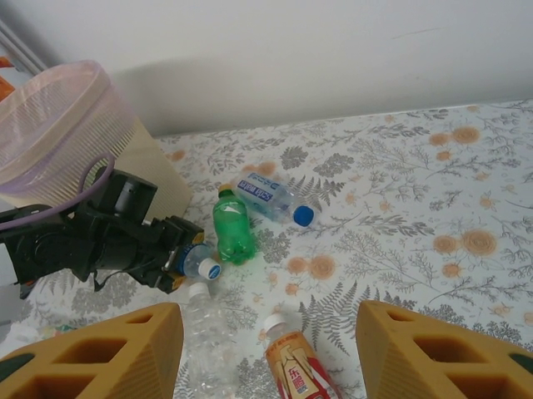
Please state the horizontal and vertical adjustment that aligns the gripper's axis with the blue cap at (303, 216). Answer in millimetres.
Right by 57 millimetres and down by 186 millimetres.
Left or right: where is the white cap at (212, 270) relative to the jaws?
Left.
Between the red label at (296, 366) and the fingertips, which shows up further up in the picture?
The fingertips.
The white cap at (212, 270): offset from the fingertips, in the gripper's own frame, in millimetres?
Left by 88 millimetres, down by 264 millimetres and forward by 352 millimetres.
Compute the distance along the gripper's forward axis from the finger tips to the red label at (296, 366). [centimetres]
18 centimetres.
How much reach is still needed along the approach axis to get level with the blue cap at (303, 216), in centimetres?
39 centimetres.
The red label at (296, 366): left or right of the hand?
Right.
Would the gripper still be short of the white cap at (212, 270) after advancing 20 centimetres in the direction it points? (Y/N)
Y.
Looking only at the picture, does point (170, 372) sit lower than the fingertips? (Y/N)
Y.
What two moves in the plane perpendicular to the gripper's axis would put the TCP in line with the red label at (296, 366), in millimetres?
Right by 33 millimetres and down by 269 millimetres.
